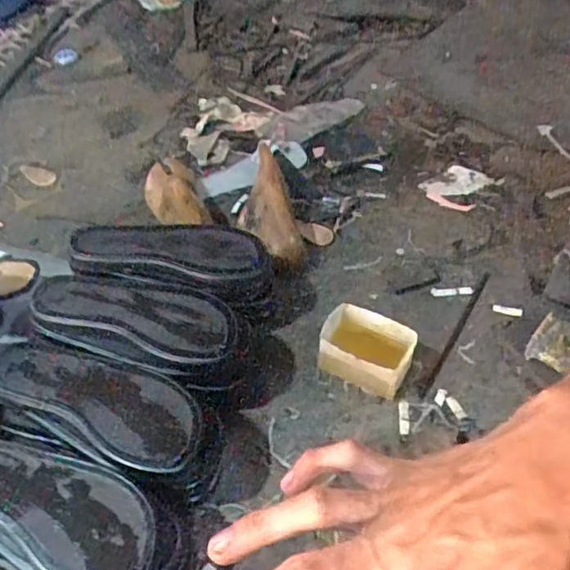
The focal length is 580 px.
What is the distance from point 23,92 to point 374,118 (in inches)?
26.90

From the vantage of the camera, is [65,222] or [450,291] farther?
[65,222]

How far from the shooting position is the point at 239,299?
67.0 cm

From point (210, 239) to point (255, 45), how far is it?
0.697 m

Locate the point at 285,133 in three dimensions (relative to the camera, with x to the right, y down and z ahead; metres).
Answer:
(0.001, -0.261, 1.001)

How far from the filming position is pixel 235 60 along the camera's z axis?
1174 mm

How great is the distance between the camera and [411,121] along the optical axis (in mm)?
1018

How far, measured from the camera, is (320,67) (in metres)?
1.106

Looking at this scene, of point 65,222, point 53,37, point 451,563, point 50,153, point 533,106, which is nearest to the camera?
point 451,563

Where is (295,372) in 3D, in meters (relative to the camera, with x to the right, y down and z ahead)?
(0.012, 0.101, 0.669)

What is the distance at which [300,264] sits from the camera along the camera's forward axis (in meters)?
0.767

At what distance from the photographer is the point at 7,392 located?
0.556 metres

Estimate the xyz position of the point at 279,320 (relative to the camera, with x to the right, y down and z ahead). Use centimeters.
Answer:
(-0.7, 4.3, 70.3)

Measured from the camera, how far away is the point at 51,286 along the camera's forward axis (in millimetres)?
651

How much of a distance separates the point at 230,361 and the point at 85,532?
0.220 m

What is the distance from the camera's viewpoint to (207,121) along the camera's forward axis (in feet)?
3.407

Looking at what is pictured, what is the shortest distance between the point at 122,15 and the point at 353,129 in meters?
0.756

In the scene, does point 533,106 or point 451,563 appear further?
point 533,106

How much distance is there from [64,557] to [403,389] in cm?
37.3

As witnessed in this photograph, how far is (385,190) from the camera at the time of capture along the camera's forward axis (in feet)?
2.935

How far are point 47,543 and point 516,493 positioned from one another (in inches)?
14.87

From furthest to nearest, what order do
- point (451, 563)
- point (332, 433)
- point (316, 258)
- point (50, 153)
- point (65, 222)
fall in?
point (50, 153) → point (65, 222) → point (316, 258) → point (332, 433) → point (451, 563)

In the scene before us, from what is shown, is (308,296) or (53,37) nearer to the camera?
(308,296)
